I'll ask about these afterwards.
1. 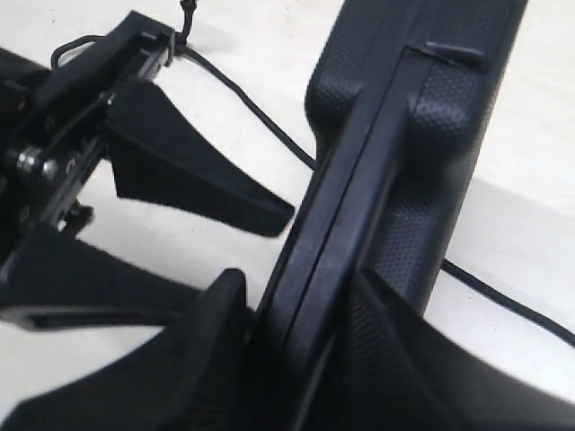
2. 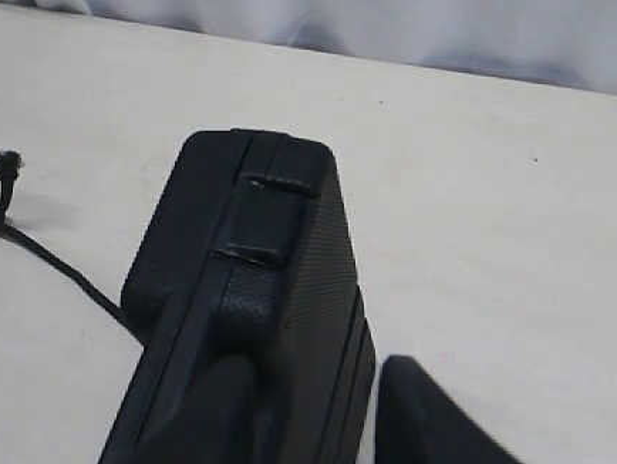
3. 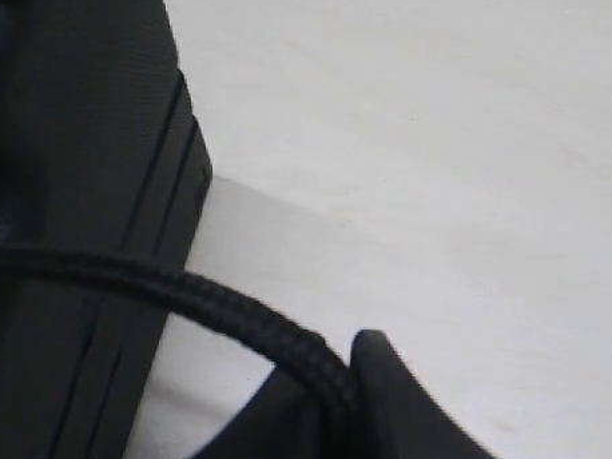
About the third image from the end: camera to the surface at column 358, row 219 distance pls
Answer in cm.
11.8cm

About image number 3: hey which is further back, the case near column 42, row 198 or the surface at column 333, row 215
the surface at column 333, row 215

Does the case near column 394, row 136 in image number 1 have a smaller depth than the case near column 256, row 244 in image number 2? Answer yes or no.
yes

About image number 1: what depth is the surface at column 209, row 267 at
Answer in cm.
36.7cm

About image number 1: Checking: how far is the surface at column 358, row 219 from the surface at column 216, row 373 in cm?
5.7cm

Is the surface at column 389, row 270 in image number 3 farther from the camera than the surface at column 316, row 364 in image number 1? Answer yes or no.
yes

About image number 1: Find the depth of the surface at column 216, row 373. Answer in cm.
7.7cm

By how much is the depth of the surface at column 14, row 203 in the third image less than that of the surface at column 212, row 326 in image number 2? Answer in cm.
5.7cm

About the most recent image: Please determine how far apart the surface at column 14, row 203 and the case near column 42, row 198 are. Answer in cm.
0.7cm

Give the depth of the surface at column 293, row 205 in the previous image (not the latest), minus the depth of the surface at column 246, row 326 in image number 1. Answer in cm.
11.9cm

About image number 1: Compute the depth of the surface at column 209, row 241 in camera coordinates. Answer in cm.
37.5cm

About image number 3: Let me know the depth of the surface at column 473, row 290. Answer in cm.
34.4cm

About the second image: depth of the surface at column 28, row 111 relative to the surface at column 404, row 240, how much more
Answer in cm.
12.2cm

